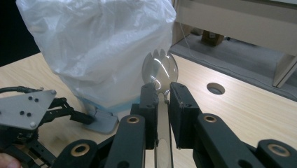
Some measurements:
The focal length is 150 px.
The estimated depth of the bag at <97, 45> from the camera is 0.188 meters.
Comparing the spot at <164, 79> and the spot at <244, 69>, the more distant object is the spot at <244, 69>.
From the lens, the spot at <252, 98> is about 0.401 meters away.
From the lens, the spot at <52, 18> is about 0.169 meters away.
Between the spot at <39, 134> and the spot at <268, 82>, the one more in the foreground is the spot at <39, 134>.
